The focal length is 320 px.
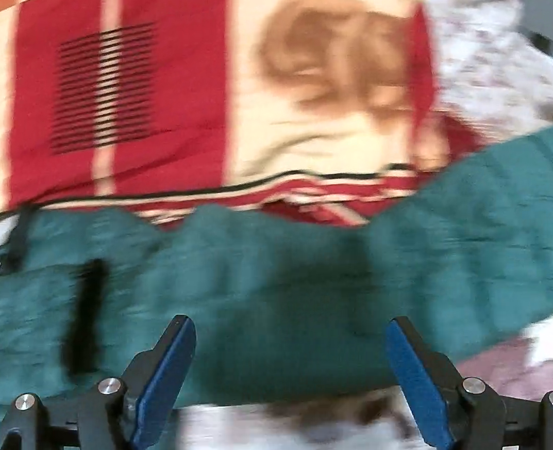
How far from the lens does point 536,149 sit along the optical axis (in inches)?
7.18

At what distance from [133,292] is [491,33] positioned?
0.573m

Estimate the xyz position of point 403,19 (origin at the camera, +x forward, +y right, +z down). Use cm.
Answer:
(28.0, 13.9, -23.0)

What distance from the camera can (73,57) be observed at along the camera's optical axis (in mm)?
263

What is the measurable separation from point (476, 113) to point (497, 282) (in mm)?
211

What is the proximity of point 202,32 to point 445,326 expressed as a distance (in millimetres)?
343

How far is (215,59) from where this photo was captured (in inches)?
11.43

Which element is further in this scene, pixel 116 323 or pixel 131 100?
pixel 131 100

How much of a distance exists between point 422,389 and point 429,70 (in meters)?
0.346

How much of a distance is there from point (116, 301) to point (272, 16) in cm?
30.4

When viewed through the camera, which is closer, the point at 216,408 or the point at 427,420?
the point at 427,420

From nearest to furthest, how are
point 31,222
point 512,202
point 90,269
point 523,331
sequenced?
point 523,331, point 512,202, point 90,269, point 31,222

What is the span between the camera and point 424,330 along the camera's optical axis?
0.189 meters

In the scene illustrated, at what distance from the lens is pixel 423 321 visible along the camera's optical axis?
0.193 meters

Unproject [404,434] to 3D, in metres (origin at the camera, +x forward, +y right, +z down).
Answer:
(0.169, 0.086, 0.142)

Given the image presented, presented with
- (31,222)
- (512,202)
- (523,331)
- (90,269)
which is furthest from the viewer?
(31,222)

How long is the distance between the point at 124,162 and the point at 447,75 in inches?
15.45

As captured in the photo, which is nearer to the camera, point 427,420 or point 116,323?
point 427,420

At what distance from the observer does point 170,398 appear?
0.265ft

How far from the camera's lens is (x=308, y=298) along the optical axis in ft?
0.688

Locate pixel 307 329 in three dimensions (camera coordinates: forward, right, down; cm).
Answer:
(19.0, 1.9, 6.5)

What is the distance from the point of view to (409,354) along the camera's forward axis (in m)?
0.087

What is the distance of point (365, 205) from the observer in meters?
0.304
